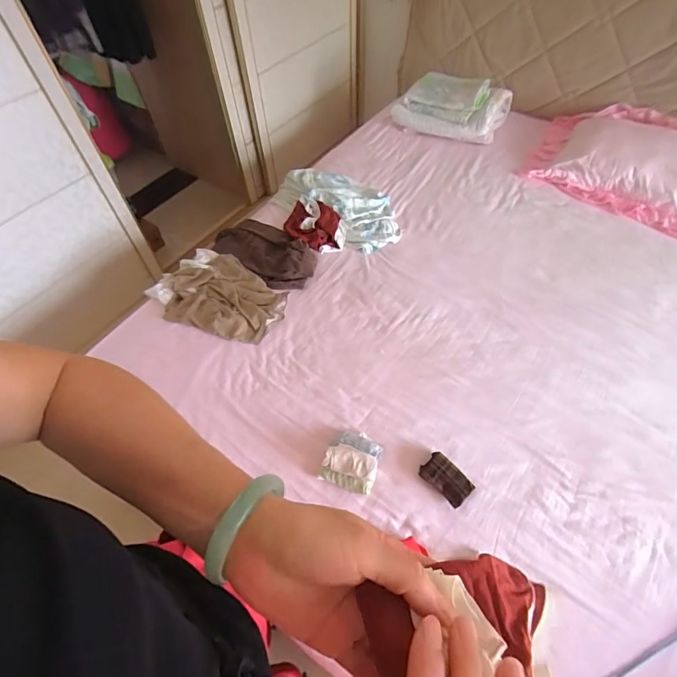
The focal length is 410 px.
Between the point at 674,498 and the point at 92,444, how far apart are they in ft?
3.43

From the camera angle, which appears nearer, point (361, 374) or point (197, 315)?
point (361, 374)

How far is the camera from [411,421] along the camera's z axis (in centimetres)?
92.7

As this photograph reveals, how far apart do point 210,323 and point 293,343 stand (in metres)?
0.24

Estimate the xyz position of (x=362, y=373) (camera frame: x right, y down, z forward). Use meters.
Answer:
(0.060, 0.088, 1.022)

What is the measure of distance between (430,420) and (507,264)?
574mm

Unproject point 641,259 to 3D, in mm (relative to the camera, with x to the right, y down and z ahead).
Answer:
(907, -236, 1219)

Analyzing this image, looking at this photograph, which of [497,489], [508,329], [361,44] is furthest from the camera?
[361,44]

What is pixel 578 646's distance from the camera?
69.6 centimetres

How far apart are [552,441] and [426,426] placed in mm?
272

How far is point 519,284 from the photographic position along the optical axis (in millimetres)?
1172

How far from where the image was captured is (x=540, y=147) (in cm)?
154.9

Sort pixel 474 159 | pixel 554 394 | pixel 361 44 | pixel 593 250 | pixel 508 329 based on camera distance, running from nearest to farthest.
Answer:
pixel 554 394
pixel 508 329
pixel 593 250
pixel 474 159
pixel 361 44

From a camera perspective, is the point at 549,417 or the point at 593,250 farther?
the point at 593,250

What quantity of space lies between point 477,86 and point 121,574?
189.5cm

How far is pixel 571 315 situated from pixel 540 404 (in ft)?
1.06

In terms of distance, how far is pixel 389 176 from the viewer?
1.50m

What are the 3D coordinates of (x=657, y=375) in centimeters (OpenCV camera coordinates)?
(77.3, 9.1, 98.8)

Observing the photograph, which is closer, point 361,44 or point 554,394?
point 554,394

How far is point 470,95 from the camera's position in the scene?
1.56 metres

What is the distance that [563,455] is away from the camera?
88.0 cm

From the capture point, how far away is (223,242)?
4.293 ft

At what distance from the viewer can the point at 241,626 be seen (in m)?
0.34
